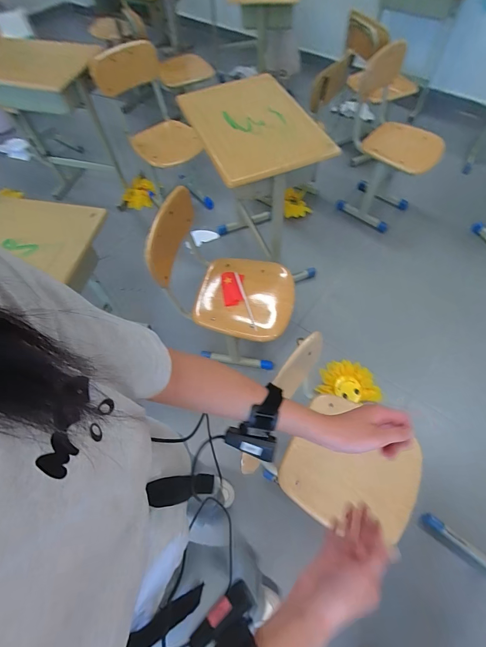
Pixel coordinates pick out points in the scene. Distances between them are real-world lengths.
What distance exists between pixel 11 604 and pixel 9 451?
78 millimetres

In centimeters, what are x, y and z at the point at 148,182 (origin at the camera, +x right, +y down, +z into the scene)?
(-62.0, -93.0, 204.0)

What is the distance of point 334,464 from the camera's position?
2.922ft

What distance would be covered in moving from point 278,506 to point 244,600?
3.455 feet

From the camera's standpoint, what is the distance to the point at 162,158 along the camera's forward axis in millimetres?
1793

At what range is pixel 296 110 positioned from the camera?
1194mm

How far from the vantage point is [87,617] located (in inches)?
8.31

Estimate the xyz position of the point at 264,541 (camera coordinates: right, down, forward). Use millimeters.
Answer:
(88, 860, 1205)

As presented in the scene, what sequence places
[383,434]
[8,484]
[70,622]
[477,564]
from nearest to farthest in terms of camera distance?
[8,484], [70,622], [383,434], [477,564]

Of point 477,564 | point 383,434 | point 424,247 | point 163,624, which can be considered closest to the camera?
point 383,434

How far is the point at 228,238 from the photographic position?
6.381 feet

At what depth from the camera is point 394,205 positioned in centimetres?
199.2

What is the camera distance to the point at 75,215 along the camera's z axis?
3.256ft

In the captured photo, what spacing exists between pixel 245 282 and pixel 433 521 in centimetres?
116.7

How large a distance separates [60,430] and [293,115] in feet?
4.524

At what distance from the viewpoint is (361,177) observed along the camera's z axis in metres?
2.040

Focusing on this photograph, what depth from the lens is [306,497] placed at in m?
0.856

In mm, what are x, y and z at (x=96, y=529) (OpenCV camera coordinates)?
(-106, 151, 226)

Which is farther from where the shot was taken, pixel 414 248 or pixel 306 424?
pixel 414 248

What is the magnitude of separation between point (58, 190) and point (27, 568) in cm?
264.1

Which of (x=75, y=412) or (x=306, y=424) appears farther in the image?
(x=306, y=424)

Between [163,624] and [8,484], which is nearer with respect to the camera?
[8,484]

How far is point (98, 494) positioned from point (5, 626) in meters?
0.074
